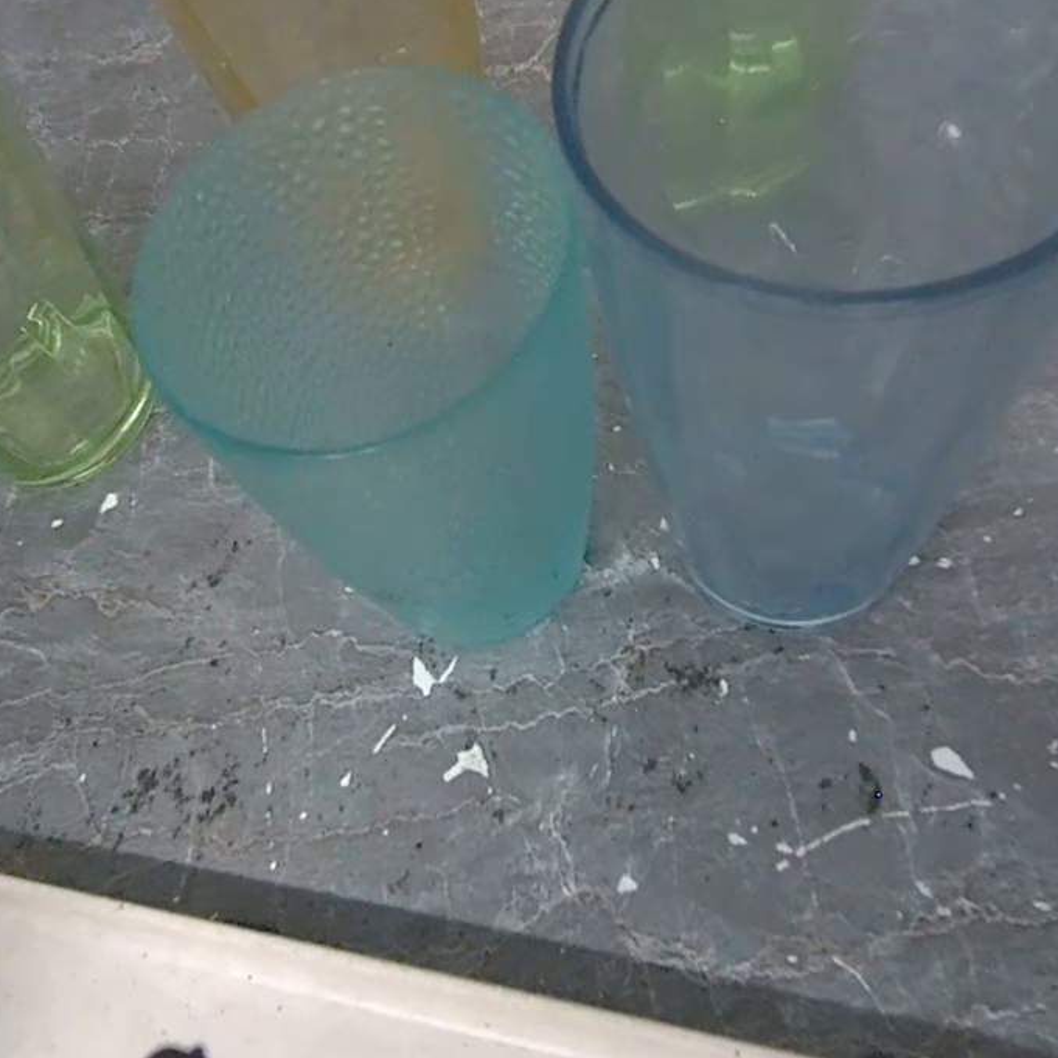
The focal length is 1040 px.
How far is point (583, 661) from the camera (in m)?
0.260
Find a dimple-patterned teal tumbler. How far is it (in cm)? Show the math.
Pixel: (404, 483)
Opposite edges: (153, 378), (585, 344)
Size in pixels = sqrt((585 - 153)**2 + (378 - 344)**2) = 433 px
True size ~ 7.2 cm
Depth = focal length * true size / size in pixels = 1040 * 7.2 / 433 = 17.3 cm
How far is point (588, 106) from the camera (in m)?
0.155
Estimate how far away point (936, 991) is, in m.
0.216
